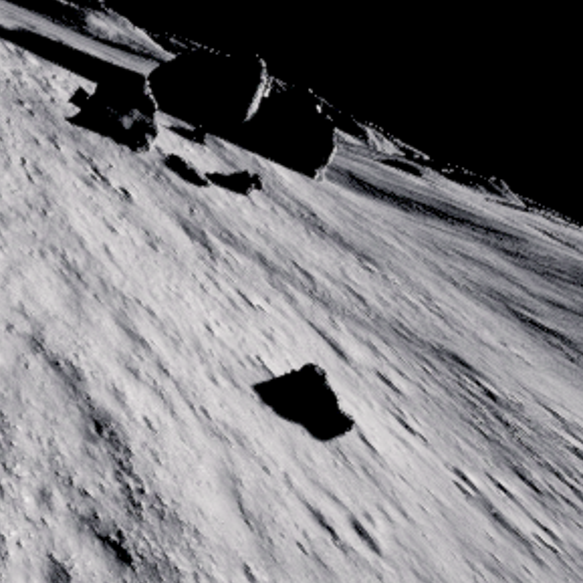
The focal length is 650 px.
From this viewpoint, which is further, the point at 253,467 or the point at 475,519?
the point at 475,519

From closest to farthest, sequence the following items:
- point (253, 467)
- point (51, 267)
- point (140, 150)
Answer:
point (253, 467) < point (51, 267) < point (140, 150)

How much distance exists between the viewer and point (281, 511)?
11928mm

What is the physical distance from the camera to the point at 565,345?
4810 cm

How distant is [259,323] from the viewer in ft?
63.9

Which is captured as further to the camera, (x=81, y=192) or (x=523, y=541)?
(x=81, y=192)

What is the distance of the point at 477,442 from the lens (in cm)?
2235

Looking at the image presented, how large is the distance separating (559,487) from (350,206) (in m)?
37.3

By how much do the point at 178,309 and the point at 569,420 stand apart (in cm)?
2206

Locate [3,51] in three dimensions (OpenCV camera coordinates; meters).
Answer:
(-14.20, -11.80, 28.65)

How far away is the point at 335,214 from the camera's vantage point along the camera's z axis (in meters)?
49.9

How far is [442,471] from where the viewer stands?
18.5 metres

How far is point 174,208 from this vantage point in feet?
80.3

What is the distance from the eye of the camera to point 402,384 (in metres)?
23.2

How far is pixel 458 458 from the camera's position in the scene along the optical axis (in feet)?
65.8

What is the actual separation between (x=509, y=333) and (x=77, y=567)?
3893cm

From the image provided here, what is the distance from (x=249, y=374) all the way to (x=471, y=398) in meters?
13.3

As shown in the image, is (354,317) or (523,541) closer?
(523,541)

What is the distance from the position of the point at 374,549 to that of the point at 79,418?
6.02 m

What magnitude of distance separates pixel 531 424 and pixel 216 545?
20709 millimetres

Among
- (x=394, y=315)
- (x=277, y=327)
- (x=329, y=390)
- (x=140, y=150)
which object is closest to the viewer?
(x=329, y=390)

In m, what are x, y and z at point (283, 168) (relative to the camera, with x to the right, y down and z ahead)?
(-0.94, -10.78, 54.88)

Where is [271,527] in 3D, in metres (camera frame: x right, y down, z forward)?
(-0.45, 3.74, 11.33)
